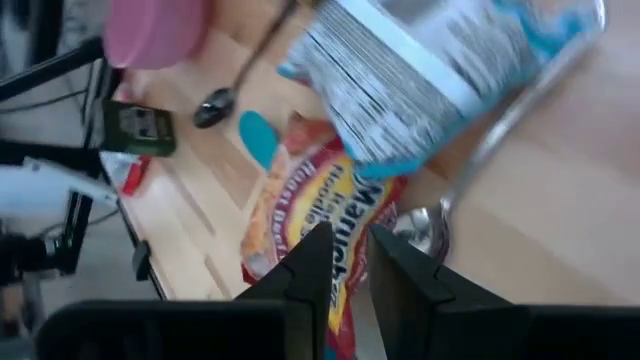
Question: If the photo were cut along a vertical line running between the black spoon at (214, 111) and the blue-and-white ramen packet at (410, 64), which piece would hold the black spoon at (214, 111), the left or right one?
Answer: left

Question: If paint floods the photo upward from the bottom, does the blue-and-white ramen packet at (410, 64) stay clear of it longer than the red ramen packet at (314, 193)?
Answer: yes

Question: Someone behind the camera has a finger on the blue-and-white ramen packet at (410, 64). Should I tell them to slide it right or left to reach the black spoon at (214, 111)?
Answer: left

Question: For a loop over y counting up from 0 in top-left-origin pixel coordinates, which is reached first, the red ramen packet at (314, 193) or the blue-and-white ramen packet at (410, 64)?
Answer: the blue-and-white ramen packet

